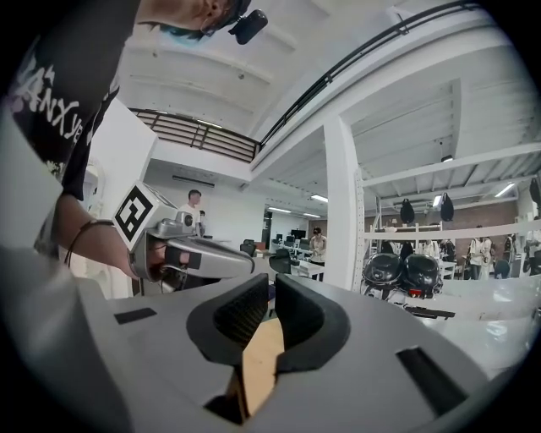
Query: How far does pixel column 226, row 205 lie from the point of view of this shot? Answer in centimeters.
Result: I'd say 397 centimetres.
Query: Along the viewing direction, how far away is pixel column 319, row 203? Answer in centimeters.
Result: Pixel column 319, row 203 sits about 511 centimetres away.
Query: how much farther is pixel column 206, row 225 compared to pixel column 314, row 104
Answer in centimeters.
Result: By about 237 centimetres.
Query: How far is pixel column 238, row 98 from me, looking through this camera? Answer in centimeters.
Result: About 378 centimetres.
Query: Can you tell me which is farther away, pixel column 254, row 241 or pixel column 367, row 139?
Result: Looks like pixel column 254, row 241.
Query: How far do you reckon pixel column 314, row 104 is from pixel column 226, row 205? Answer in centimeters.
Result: ~352 centimetres
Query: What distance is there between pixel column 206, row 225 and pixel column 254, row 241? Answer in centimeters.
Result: My estimate is 169 centimetres.
